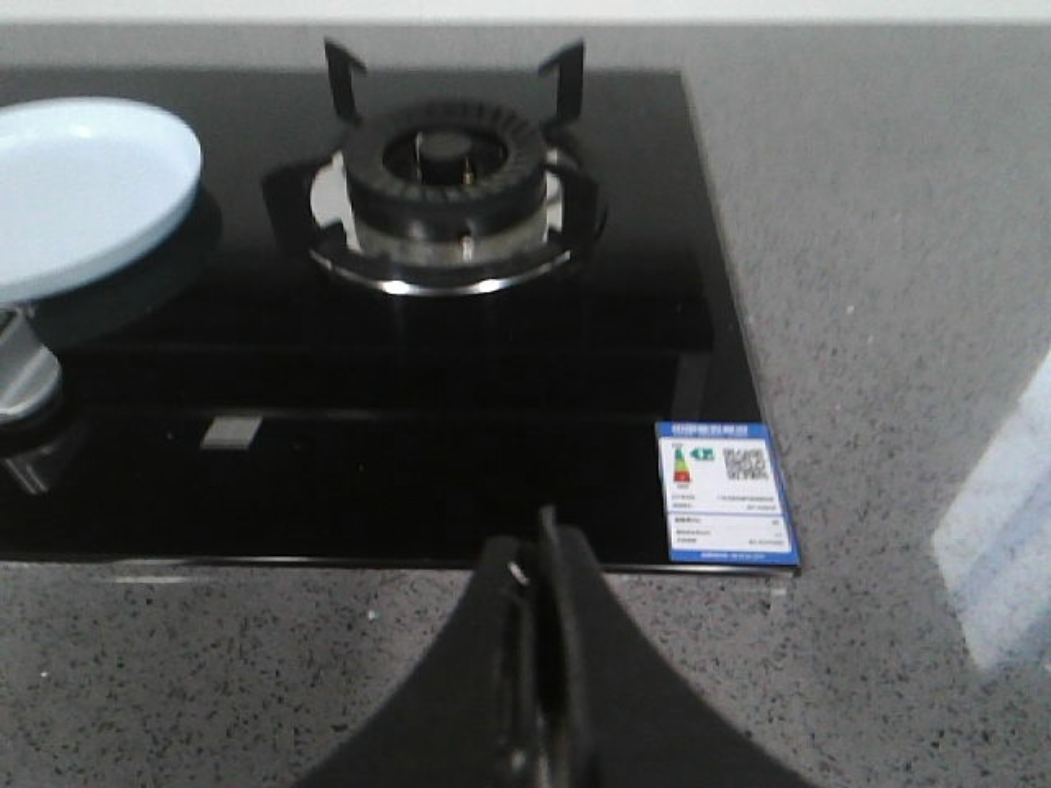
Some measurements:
### How far from the camera would you say the energy label is? Roughly is fine. Answer in a sentence.
I'd estimate 0.31 m.

### Could you tell me the width of the energy label? Roughly is fine. Tell me briefly.
Around 0.05 m, I'd say.

